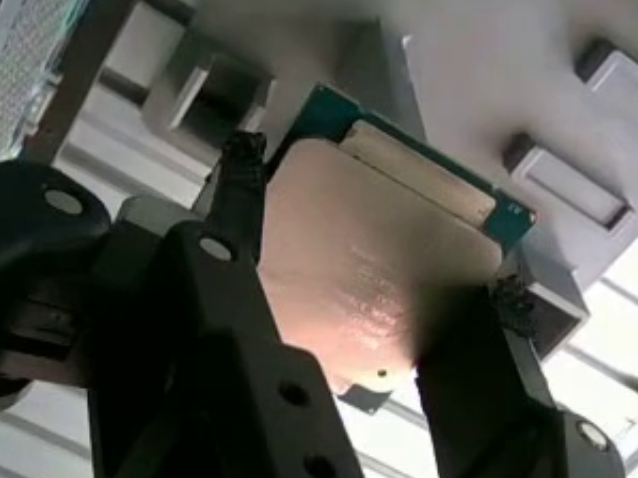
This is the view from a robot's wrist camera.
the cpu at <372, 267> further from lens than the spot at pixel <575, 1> No.
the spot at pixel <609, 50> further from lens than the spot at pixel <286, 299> Yes.
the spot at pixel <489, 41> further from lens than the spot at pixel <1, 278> Yes.
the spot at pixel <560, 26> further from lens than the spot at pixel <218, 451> Yes.
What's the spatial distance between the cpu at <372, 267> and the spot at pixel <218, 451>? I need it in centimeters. 7.2 centimetres.
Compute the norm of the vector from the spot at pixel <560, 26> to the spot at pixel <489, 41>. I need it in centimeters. 2.8 centimetres.
